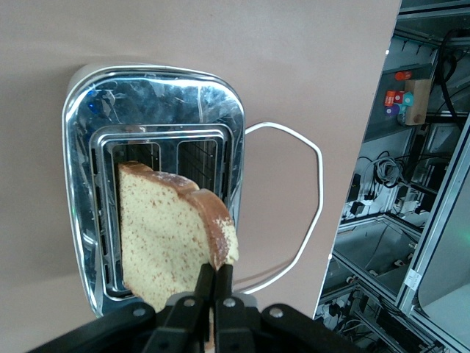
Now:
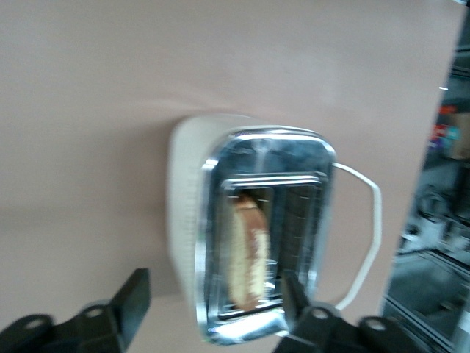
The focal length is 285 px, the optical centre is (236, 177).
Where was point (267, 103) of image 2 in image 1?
[188, 52]
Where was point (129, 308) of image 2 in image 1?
on the gripper
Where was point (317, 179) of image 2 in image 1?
[220, 133]
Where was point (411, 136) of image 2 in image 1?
[355, 95]
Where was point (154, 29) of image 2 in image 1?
out of view
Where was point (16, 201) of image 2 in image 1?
out of view
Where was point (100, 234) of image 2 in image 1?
out of view
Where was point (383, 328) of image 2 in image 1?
on the gripper
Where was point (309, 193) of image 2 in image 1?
[214, 150]
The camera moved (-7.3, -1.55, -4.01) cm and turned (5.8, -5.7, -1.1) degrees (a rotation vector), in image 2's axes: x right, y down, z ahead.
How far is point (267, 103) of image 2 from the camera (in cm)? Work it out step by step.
Match in image 1: (188, 52)
Lens distortion: small
Corrected for the turn = (188, 52) rotated by (-5.8, 5.7, 1.1) degrees = (220, 86)
Parallax in x = 220 - 267 = -47 px
Pixels from centre = 220 - 236 = -16 px
Depth = (focal length * move right - pixels from centre * move ahead) / parallax = (285 * (-7.3) - (-16) * (-4.01)) / (-47) = (-2080.5 - 64.16) / (-47) = -2144.66 / (-47) = 45.6 cm
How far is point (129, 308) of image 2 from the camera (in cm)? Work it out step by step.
Match in image 1: it moves with the camera, so can't triangulate
Depth ~ 12.1 cm
